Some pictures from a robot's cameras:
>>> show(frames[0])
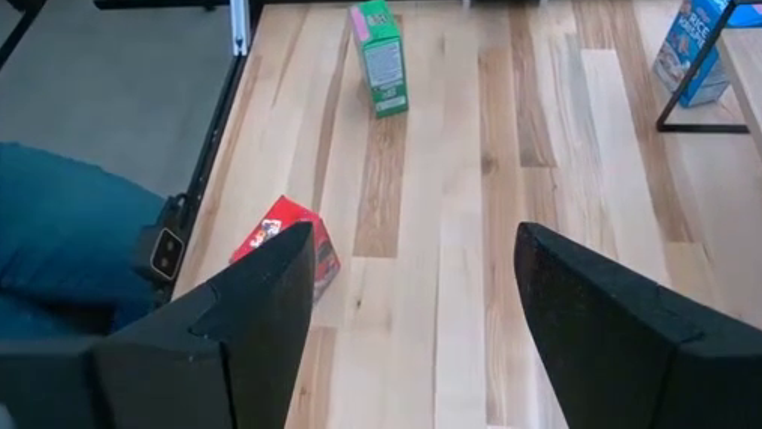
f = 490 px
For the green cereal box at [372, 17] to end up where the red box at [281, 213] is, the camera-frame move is 7.6 centimeters to the left, 20.1 centimeters down and 12.5 centimeters back.
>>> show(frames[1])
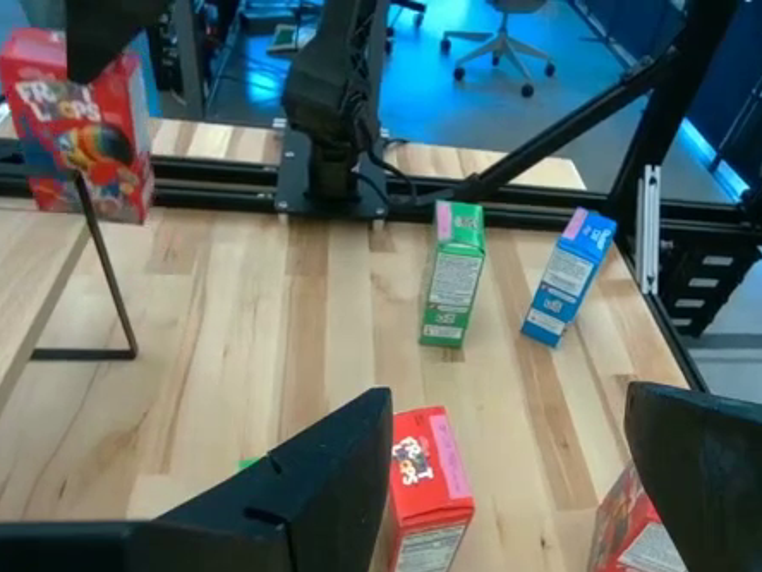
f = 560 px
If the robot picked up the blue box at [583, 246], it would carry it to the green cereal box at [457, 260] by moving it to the left in the frame.
